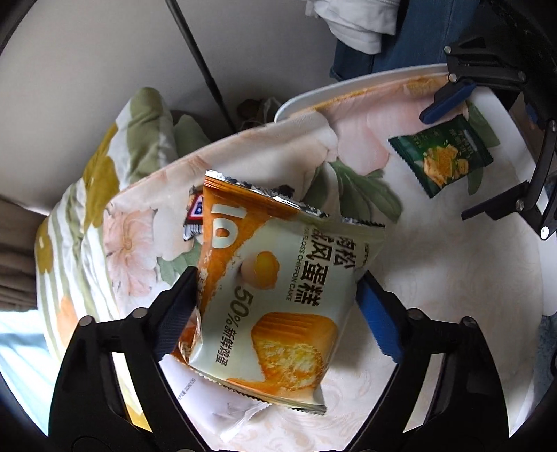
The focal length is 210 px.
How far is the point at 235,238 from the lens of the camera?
0.291 ft

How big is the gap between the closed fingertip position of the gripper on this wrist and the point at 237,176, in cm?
7.1

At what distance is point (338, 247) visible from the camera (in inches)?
3.48

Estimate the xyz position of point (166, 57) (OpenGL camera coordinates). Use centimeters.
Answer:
(-30.6, 42.1, -41.0)

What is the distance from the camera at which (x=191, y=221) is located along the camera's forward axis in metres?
0.13

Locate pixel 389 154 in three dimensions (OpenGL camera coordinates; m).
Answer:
(0.081, 0.042, -0.139)

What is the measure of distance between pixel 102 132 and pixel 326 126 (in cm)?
75.7

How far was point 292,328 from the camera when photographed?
78 mm

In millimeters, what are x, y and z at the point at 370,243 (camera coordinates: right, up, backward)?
(42, -14, -91)

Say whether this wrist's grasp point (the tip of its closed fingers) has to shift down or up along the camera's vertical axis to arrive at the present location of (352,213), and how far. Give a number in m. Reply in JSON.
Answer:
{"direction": "up", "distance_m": 0.034}

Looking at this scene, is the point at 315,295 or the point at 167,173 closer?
the point at 315,295

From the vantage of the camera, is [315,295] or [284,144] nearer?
[315,295]

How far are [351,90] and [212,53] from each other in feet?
1.83

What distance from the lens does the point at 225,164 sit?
152 millimetres

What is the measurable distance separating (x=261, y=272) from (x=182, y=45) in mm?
619

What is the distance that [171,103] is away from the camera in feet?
1.85

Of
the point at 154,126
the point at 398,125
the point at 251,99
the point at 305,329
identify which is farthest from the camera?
the point at 251,99

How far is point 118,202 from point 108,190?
282 millimetres

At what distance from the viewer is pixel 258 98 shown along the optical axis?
69.1 centimetres

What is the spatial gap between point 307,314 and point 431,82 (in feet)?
0.59

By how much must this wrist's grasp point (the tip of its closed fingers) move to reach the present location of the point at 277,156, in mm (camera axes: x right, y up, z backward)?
(-1, 75, -21)

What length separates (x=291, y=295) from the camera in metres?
0.08

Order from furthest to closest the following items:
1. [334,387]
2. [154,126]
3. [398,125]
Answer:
[154,126] > [398,125] > [334,387]

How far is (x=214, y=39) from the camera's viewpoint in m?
0.42

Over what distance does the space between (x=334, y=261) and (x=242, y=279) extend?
3.9 cm

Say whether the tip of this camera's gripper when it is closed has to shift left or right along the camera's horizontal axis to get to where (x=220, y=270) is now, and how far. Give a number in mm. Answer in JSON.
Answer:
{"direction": "left", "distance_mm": 24}
